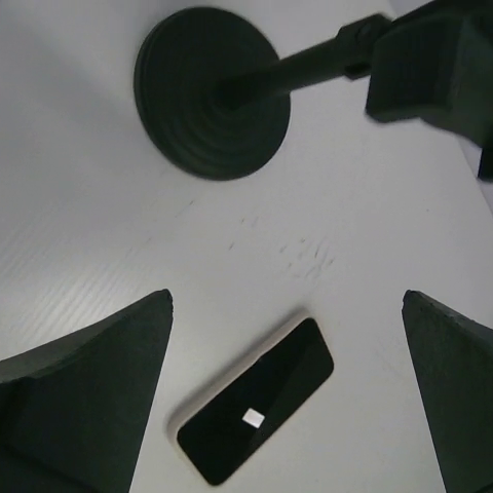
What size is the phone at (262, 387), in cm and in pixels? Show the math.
Physical span: about 14.7 cm
Endpoints: (188, 459), (320, 332)
Span in the image = sqrt((320 - 188)^2 + (459 - 332)^2) = 183 px
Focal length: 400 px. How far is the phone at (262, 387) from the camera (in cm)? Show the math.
Depth = focal length * physical span / span in the image = 400 * 14.7 / 183 = 32.1 cm
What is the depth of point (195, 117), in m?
0.268
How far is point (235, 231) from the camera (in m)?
0.309
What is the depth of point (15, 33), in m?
0.212
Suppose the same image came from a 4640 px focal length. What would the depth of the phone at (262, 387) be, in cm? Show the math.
Depth = focal length * physical span / span in the image = 4640 * 14.7 / 183 = 372.7 cm
